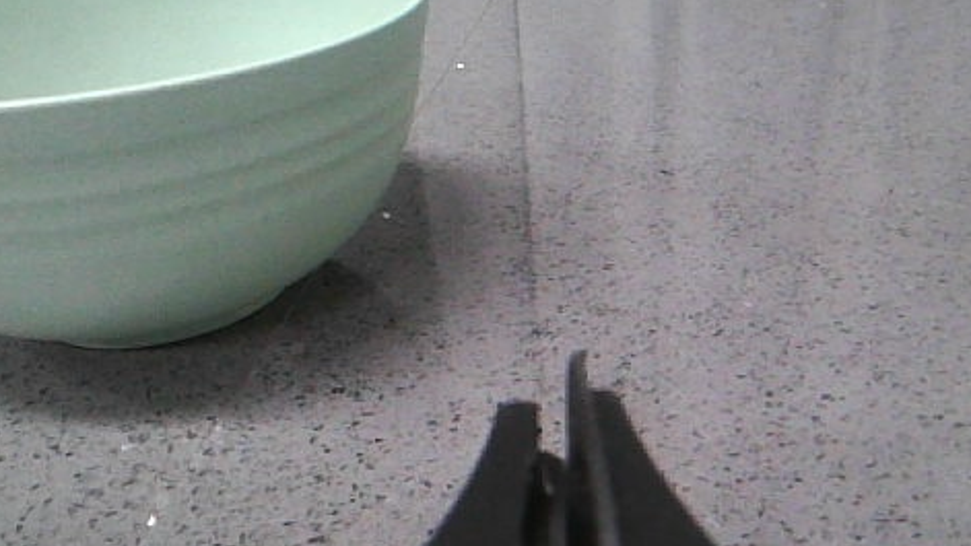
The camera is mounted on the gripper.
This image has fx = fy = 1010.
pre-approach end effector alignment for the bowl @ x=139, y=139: Left: 9.8 cm, up: 0.1 cm.
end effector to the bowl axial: 12.8 cm.
